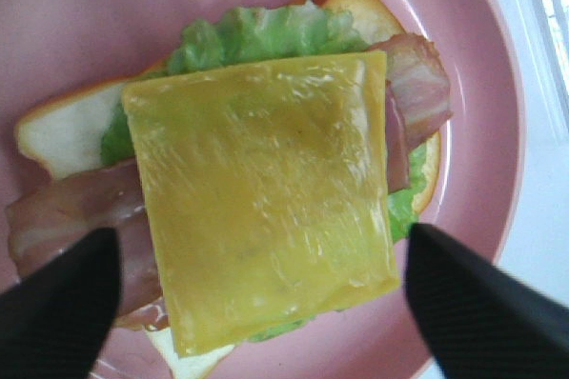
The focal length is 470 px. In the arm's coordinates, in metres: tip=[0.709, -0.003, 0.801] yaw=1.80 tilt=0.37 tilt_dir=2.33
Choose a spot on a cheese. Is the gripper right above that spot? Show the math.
Cheese: pixel (255, 198)
Spot straight below the gripper: (247, 240)
Error right in the picture ~ 0.003 m
Error up in the picture ~ 0.012 m
Picture right, in the arm's axes = (cos(yaw), sin(yaw)) = (cos(1.80), sin(1.80)) = (-0.227, 0.974)
Picture up, in the arm's axes = (-sin(yaw), cos(yaw)) = (-0.974, -0.227)
Move = error right * picture right + error up * picture up = 0.003 * (-0.227, 0.974) + 0.012 * (-0.974, -0.227) = (-0.012, 0.000) m
Goal = tip + move = (0.709, -0.003) + (-0.012, 0.000) = (0.697, -0.003) m
Distance to move = sqrt((-0.012)**2 + 0.000**2) = 0.012 m
Lined up (within 0.02 m)? 0.012 < 0.02, so yes
